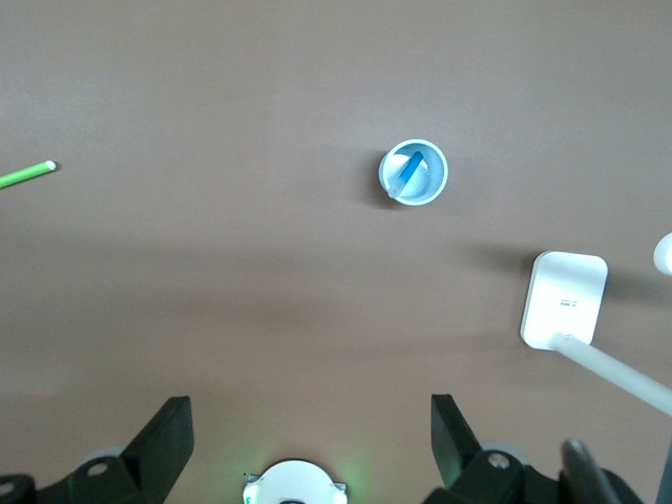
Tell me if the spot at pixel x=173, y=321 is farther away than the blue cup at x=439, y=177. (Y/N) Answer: Y
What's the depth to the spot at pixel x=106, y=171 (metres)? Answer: approx. 0.649 metres
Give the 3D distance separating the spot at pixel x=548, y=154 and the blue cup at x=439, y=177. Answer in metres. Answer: approx. 0.211 metres
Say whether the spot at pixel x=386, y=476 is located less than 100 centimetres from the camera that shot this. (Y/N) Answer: Y
